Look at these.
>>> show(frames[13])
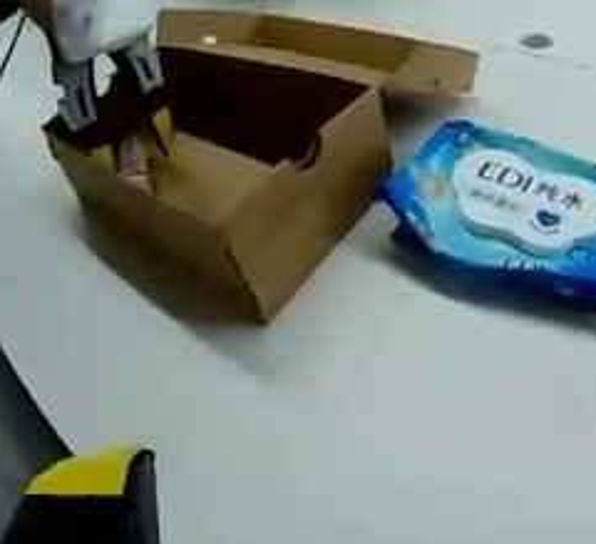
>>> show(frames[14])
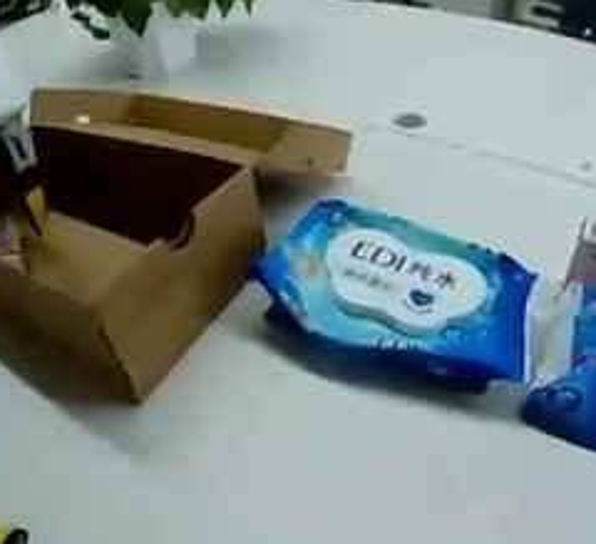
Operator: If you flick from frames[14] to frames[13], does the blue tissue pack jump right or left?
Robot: Right.
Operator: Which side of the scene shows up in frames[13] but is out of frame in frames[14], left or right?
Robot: Left.
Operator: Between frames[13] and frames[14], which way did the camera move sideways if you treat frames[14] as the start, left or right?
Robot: Left.
